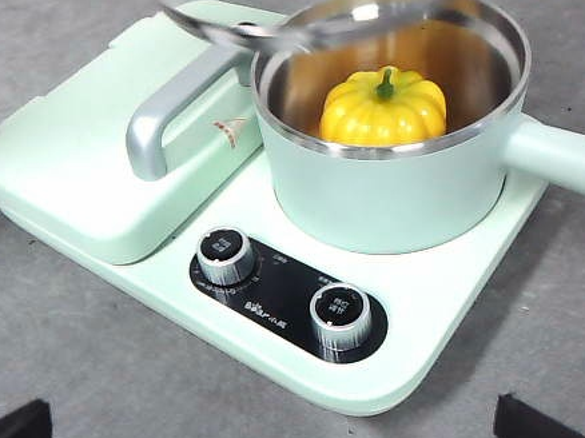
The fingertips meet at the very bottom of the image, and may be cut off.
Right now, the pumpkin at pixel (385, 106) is 29.4 centimetres from the gripper tips.
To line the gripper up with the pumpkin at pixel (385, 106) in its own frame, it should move 7.0 centimetres right and 3.3 centimetres up.
